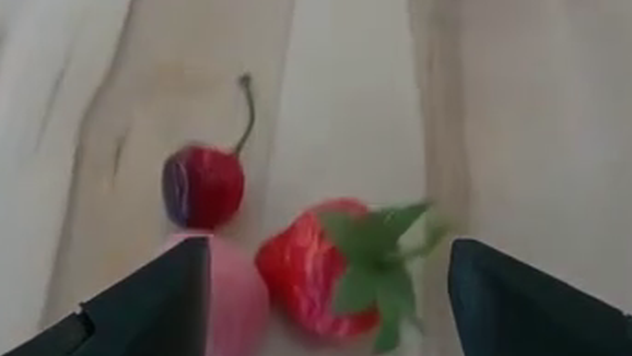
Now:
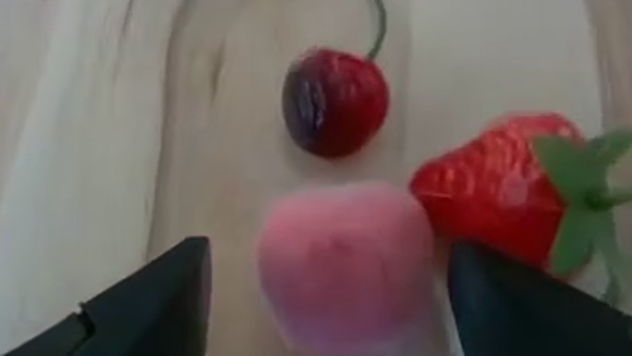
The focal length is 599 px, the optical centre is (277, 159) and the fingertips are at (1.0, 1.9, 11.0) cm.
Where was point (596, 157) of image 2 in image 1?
[383, 227]
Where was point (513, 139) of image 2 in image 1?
[313, 221]
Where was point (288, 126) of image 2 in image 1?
[165, 205]
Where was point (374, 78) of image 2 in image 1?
[234, 169]
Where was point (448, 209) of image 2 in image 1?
[275, 276]
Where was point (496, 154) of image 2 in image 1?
[302, 233]
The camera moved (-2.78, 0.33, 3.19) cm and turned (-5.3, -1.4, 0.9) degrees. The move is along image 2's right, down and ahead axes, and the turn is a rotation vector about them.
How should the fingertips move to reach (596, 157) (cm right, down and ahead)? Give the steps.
In image 1: (383, 227)
Lens distortion: small
With the camera's turn undone = (383, 227) rotated by (5.3, 1.4, -0.9) degrees = (398, 170)
Disparity in x = 398 - 596 = -198 px
Pixels from centre = 398 - 277 = 121 px
Depth = (focal length · move right - pixels from centre · move ahead) / disparity = (599 · (-2.78) - 121 · 3.19) / (-198) = (-1665.22 - 385.99) / (-198) = -2051.21 / (-198) = 10.4 cm
Right of the camera = (x - centre x) · depth / focal length = (596 - 277) · 10.4 / 599 = 5.5 cm
Down from the camera = (y - centre y) · depth / focal length = (157 - 159) · 10.4 / 599 = 0.0 cm
From the fingertips = (right, down, depth) - fingertips = (5.5, 0.0, 10.4) - (1.0, 1.9, 11.0) = (4.5, -1.9, -0.6) cm
Between the fingers? no
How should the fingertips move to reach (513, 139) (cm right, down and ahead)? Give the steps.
In image 1: (313, 221)
Lens distortion: small
With the camera's turn undone = (313, 221) rotated by (5.3, 1.4, -0.9) degrees = (328, 165)
Disparity in x = 328 - 513 = -185 px
Pixels from centre = 328 - 277 = 51 px
Depth = (focal length · move right - pixels from centre · move ahead) / disparity = (599 · (-2.78) - 51 · 3.19) / (-185) = (-1665.22 - 162.69) / (-185) = -1827.91 / (-185) = 9.9 cm
Right of the camera = (x - centre x) · depth / focal length = (513 - 277) · 9.9 / 599 = 3.9 cm
Down from the camera = (y - centre y) · depth / focal length = (139 - 159) · 9.9 / 599 = -0.3 cm
From the fingertips = (right, down, depth) - fingertips = (3.9, -0.3, 9.9) - (1.0, 1.9, 11.0) = (2.9, -2.2, -1.1) cm
Between the fingers? no
